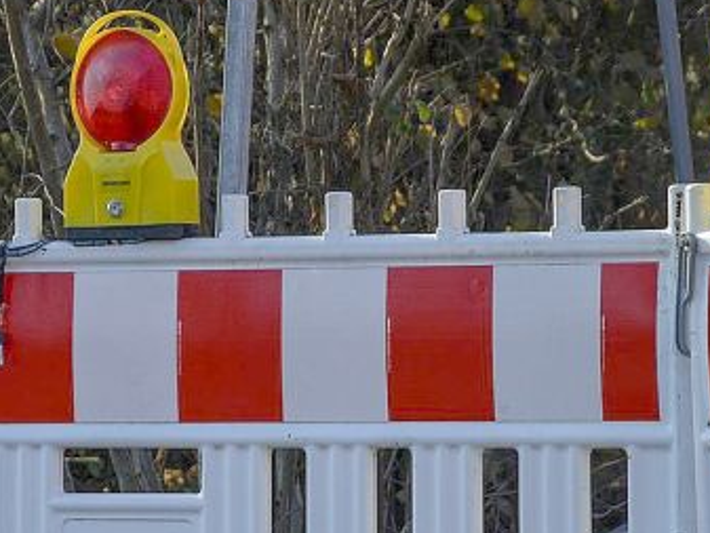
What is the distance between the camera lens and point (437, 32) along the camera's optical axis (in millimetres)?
19617

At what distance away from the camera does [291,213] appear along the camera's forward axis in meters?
16.7

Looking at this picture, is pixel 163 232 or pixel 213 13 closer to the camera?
pixel 163 232

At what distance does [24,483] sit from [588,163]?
9.48 metres

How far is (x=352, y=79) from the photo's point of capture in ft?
54.8

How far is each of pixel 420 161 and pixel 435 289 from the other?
8.06 meters

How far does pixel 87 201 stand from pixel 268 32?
5.47 metres

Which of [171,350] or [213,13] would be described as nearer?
[171,350]

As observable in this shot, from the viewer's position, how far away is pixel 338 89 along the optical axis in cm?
1675

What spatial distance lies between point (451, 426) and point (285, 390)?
36cm

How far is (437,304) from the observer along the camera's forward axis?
10573 mm

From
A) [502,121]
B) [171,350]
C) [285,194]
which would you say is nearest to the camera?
[171,350]

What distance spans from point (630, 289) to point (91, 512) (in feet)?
4.05

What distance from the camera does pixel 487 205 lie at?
20.0 metres

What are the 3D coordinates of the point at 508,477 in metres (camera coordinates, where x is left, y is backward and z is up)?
(-0.52, -18.21, -0.72)

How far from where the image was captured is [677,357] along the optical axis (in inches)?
409

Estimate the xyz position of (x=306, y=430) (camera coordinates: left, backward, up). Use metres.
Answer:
(0.10, -10.68, -0.33)

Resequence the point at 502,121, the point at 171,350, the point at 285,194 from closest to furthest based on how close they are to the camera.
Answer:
the point at 171,350
the point at 285,194
the point at 502,121

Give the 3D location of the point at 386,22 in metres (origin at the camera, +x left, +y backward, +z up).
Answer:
(-0.11, -17.86, 0.82)

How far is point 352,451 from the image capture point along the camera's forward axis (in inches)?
420

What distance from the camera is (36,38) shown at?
17.0m

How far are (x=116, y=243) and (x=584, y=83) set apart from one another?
31.9 ft
